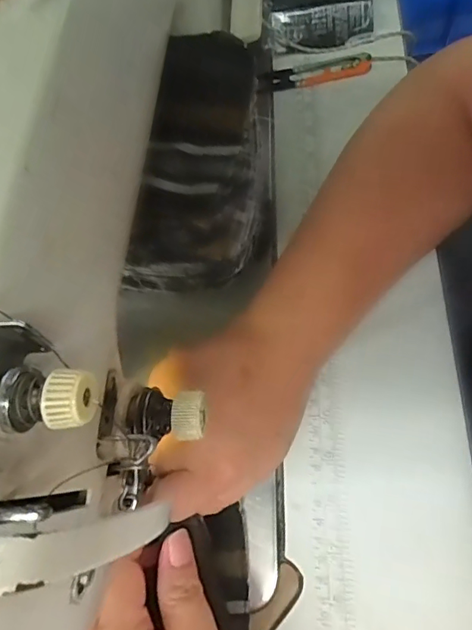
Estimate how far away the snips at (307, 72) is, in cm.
40.2
